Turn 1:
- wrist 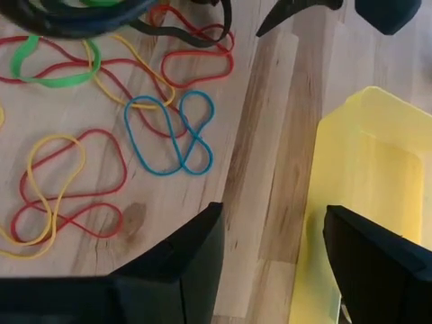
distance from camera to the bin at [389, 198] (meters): 0.309
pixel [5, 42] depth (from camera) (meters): 0.215
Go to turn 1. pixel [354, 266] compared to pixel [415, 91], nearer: pixel [354, 266]
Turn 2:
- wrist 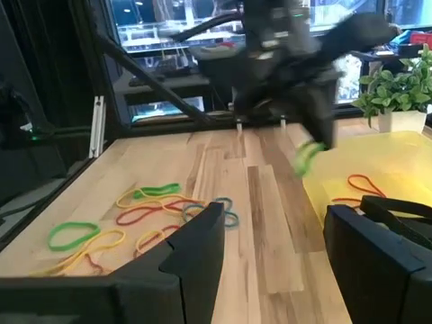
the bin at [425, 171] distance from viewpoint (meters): 0.387
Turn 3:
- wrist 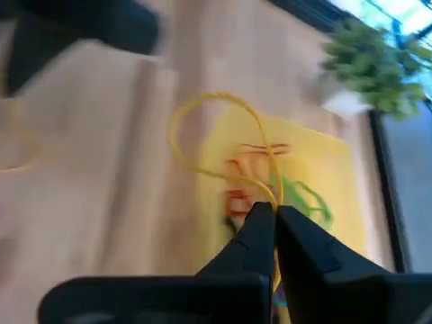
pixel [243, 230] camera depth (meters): 0.080
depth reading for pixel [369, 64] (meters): 0.359
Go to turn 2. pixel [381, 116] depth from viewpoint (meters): 0.509
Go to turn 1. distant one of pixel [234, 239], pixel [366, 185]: pixel [366, 185]
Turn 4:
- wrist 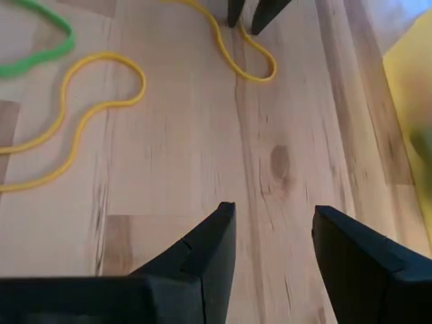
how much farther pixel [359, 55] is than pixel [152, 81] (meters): 0.102
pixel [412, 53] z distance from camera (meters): 0.265
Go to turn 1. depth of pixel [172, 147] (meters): 0.241
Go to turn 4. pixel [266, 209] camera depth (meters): 0.189
